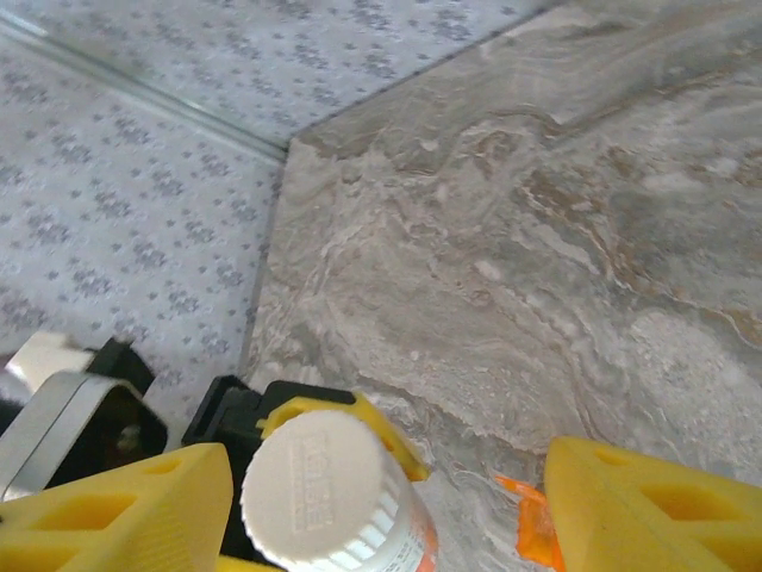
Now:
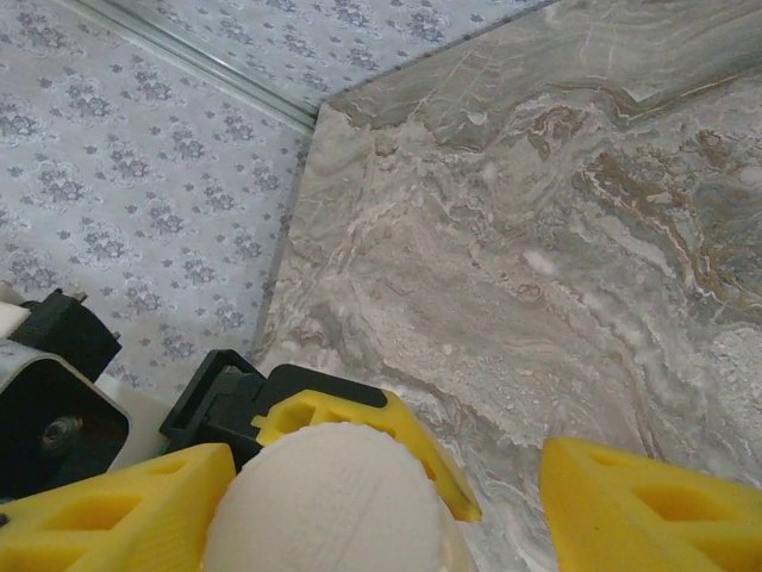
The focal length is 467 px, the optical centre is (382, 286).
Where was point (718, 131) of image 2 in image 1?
[624, 147]
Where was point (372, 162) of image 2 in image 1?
[339, 190]
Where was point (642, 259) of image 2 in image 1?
[571, 260]
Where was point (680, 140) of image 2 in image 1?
[595, 155]
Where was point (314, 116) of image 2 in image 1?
[286, 149]
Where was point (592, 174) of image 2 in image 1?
[527, 189]
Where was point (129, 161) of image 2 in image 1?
[112, 202]
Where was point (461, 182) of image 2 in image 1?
[418, 203]
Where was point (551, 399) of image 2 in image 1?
[505, 391]
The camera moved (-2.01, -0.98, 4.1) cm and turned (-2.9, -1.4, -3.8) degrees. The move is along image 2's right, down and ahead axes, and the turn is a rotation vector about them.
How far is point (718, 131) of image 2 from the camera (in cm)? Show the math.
Same point in image 1: (624, 147)
Lens distortion: small
With the camera's turn undone = (624, 147) rotated by (2.9, 1.4, 3.8) degrees = (652, 136)
Shift in x = 652 − 718 = -66 px
Pixels from centre = 652 − 382 = 270 px
Depth = (focal length × move right − pixels from centre × move ahead) / shift = (467 × (-2.01) − 270 × 4.1) / (-66) = (-938.67 − 1107) / (-66) = -2045.67 / (-66) = 31.0 cm
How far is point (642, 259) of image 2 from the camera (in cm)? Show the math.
Same point in image 1: (571, 260)
Lens distortion: small
With the camera's turn undone = (571, 260) rotated by (2.9, 1.4, 3.8) degrees = (587, 249)
Shift in x = 587 − 642 = -55 px
Pixels from centre = 587 − 382 = 205 px
Depth = (focal length × move right − pixels from centre × move ahead) / shift = (467 × (-2.01) − 205 × 4.1) / (-55) = (-938.67 − 840.5) / (-55) = -1779.17 / (-55) = 32.3 cm
